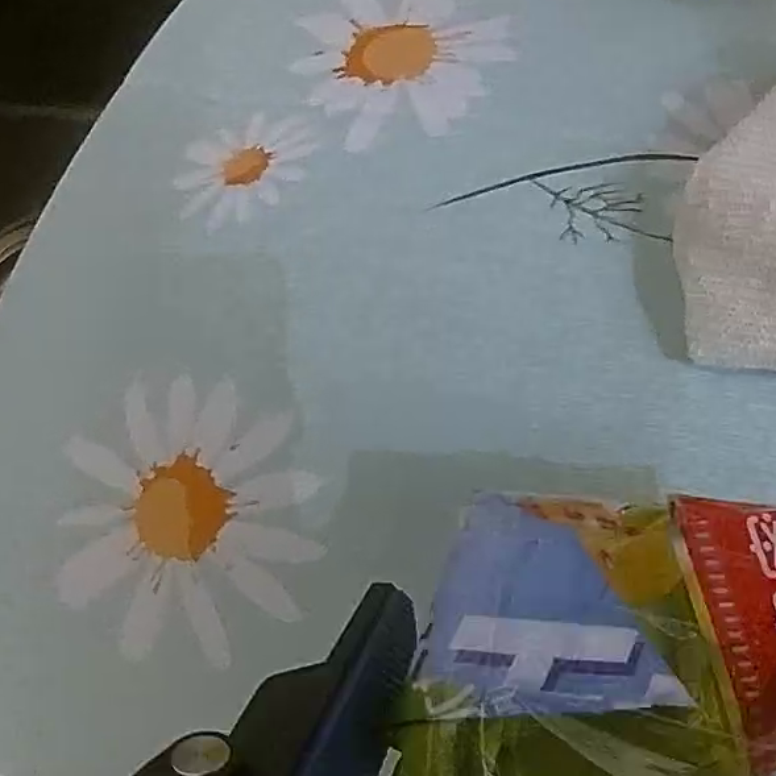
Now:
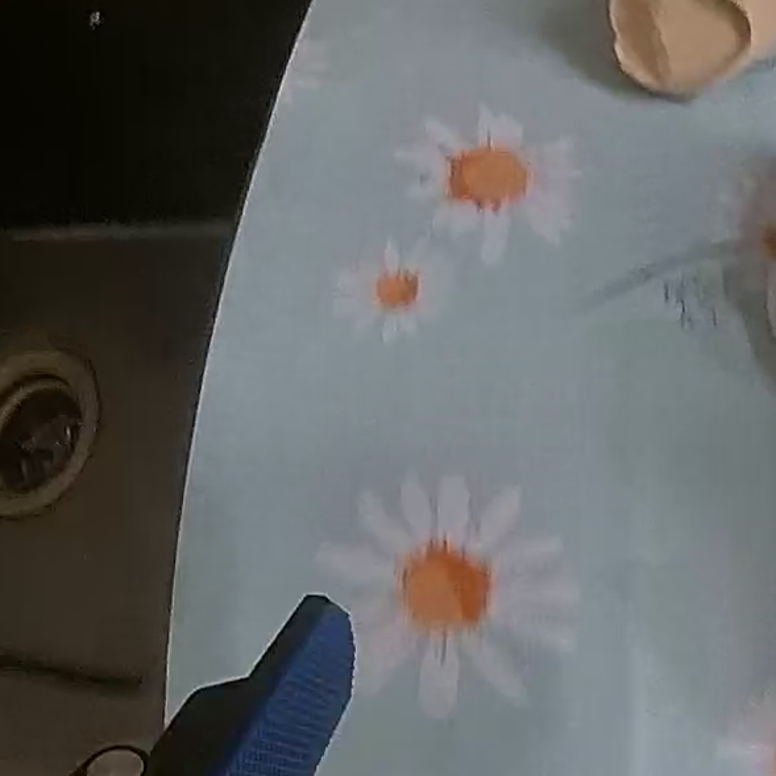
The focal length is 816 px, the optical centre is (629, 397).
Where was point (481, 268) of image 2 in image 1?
[344, 151]
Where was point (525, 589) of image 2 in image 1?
[262, 529]
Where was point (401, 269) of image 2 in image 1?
[257, 145]
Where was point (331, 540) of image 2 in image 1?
[84, 436]
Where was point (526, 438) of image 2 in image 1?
[321, 351]
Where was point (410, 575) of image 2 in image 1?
[149, 488]
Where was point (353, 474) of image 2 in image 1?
[131, 363]
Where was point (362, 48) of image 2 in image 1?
out of view
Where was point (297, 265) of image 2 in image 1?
[160, 133]
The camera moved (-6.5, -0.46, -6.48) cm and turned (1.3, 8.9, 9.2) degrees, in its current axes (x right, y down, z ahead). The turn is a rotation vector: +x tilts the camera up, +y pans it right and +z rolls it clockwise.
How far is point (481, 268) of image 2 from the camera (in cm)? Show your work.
Match in image 1: (344, 151)
Lens distortion: too large to triangulate
Depth ≈ 24.3 cm
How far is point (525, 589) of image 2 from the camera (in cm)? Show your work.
Match in image 1: (262, 529)
Lens distortion: too large to triangulate
Depth ≈ 20.4 cm
